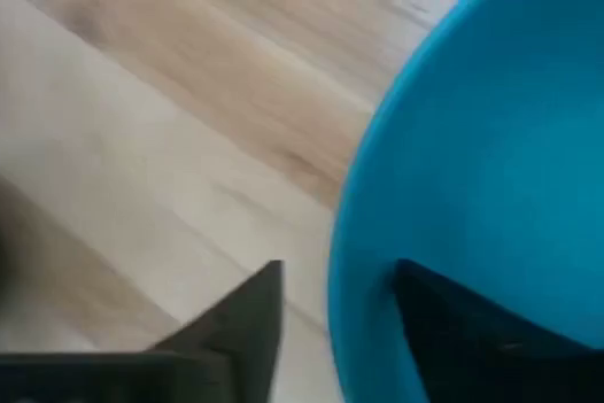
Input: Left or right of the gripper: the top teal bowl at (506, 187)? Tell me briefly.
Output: Should be right.
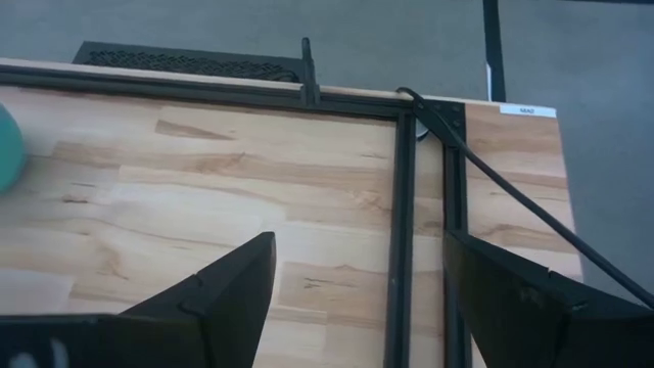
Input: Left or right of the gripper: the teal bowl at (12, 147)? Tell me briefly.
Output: Should be left.
